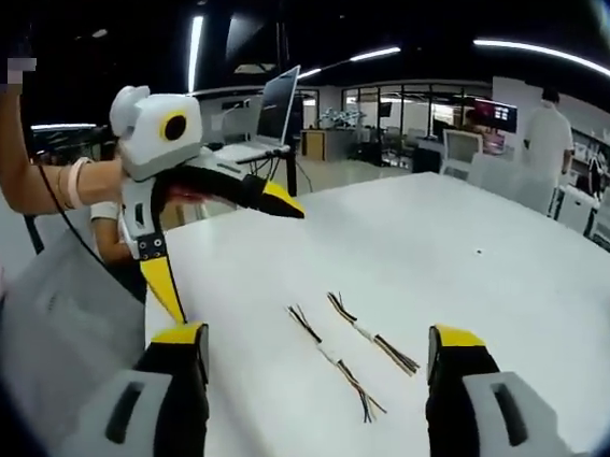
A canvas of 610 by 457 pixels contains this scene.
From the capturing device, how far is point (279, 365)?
0.700 feet

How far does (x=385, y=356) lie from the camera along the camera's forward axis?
0.699 ft

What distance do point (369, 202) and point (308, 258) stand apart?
1.047ft

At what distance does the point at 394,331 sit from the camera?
0.243 metres

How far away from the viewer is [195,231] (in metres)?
0.504

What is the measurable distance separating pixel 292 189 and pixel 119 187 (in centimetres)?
71.1

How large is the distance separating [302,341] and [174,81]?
227.65 inches

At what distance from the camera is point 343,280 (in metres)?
0.341

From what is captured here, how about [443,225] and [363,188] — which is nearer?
[443,225]

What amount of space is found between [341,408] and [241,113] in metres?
5.768

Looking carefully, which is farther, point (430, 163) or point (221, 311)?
point (430, 163)

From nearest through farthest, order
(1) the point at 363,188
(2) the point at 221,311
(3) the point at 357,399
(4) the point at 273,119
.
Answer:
1. (3) the point at 357,399
2. (2) the point at 221,311
3. (4) the point at 273,119
4. (1) the point at 363,188

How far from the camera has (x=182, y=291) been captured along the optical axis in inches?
12.48

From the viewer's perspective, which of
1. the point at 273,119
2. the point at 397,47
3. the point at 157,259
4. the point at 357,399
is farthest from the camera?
the point at 397,47

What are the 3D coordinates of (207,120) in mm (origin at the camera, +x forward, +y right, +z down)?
(4714, -2414, -2615)

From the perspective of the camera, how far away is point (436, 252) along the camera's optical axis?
1.274ft

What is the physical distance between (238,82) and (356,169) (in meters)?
3.787

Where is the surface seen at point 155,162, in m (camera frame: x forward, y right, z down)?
(0.149, -0.122, -0.053)

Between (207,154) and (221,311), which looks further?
(221,311)

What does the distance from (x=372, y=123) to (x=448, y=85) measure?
2095mm

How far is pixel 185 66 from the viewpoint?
3.318 metres

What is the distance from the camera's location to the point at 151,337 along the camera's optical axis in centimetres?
22.9

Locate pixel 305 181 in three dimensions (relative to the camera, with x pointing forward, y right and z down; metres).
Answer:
(3.422, -0.001, -0.726)
